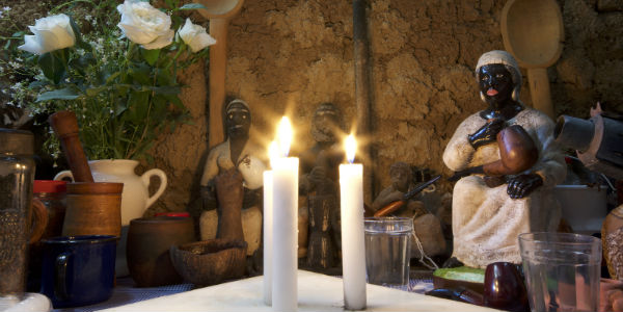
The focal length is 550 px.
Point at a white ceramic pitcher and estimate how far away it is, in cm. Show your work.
Pixel: (130, 182)
Endpoints: (60, 172), (157, 199)
Span in pixels = √((157 − 60)² + (199 − 172)²) = 101 px
True span ≈ 16.1 cm
Distance from the camera = focal length × true span / span in pixels = 550 × 16.1 / 101 = 87.7 cm
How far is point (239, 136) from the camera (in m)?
1.02
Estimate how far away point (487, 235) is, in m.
0.82
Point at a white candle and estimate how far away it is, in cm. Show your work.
Pixel: (268, 223)
Endpoints: (266, 304), (272, 141)
Span in pixels = √((272 − 266)² + (304 − 141)²) = 163 px
True span ≈ 13.8 cm
Distance from the camera = focal length × true span / span in pixels = 550 × 13.8 / 163 = 46.6 cm
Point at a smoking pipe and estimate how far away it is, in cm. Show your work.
Pixel: (509, 155)
Endpoints: (449, 180), (533, 141)
Span in pixels = √((533 − 449)² + (180 − 141)²) = 93 px
True span ≈ 13.0 cm
Distance from the camera = focal length × true span / span in pixels = 550 × 13.0 / 93 = 76.9 cm
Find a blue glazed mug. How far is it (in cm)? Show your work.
Pixel: (78, 269)
Endpoints: (43, 293), (117, 239)
Span in pixels = √((117 − 43)² + (293 − 239)²) = 92 px
True span ≈ 10.9 cm
Distance from the camera = focal length × true span / span in pixels = 550 × 10.9 / 92 = 65.2 cm
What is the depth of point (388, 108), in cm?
114.8
